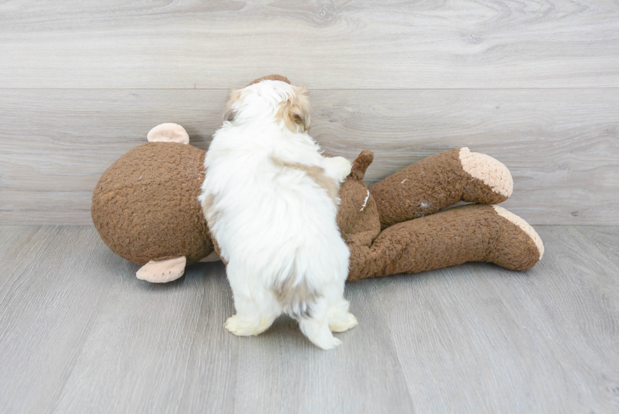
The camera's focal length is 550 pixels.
How long is it, the brown stuffed monkey toy? Give it in mm. Reply in plain English.
I'd guess 520 mm.
Depth reading at the brown stuffed monkey toy? Give it in mm. Reply in plain English.
I'd estimate 654 mm.
